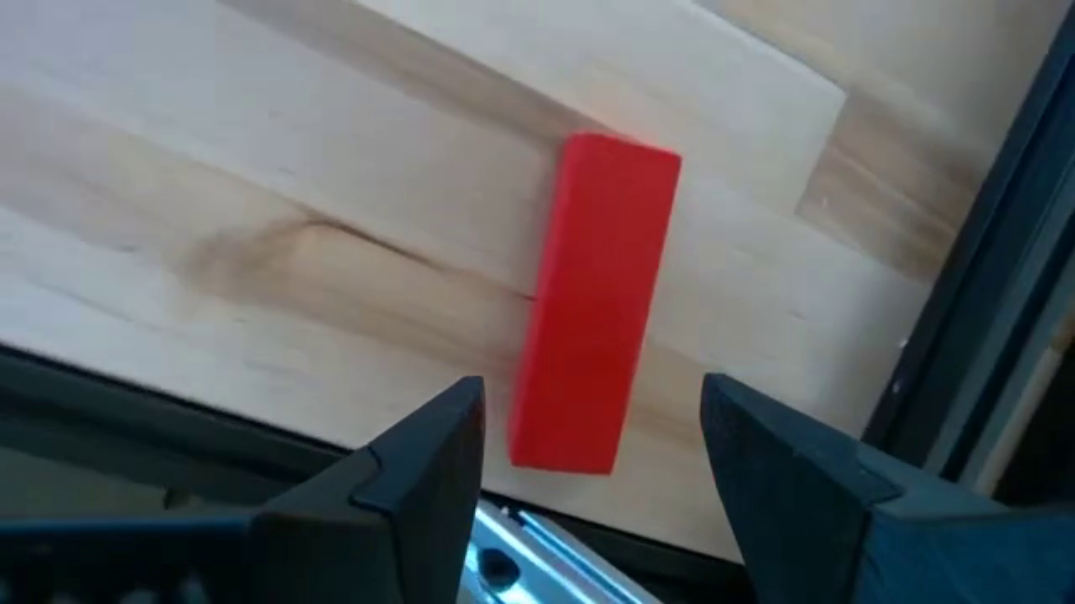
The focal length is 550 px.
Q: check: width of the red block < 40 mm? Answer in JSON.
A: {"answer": true}
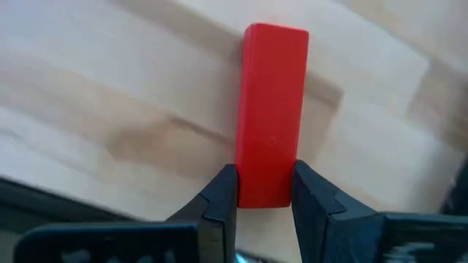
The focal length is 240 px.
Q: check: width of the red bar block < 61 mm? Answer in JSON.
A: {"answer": true}
